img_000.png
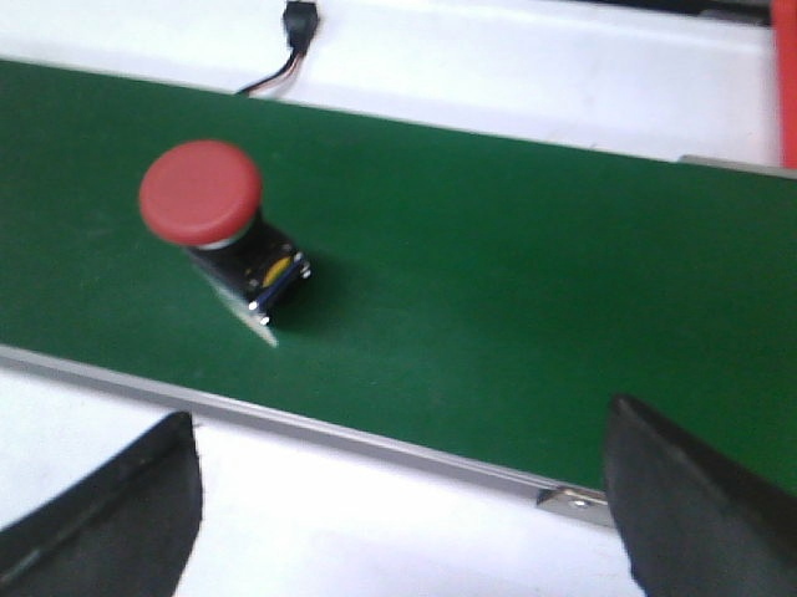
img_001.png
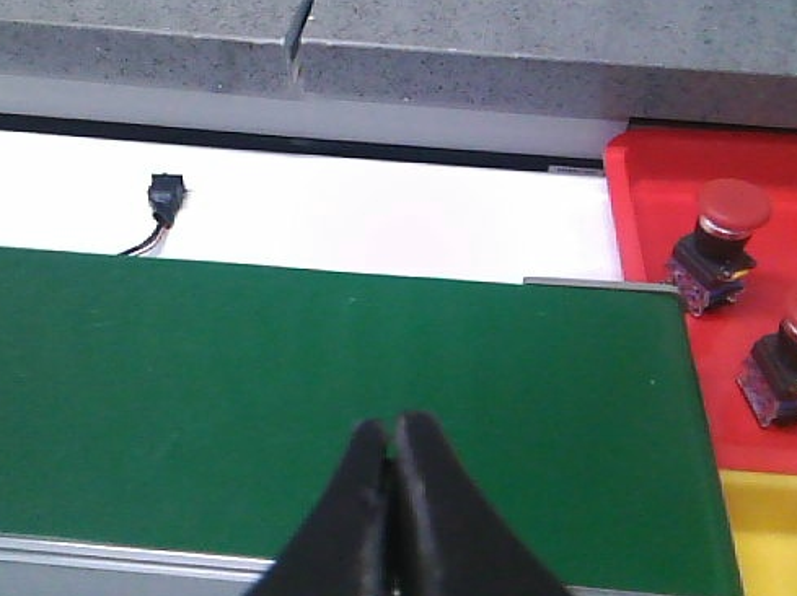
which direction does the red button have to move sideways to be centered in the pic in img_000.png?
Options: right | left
right
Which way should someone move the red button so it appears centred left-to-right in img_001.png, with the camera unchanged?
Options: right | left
left
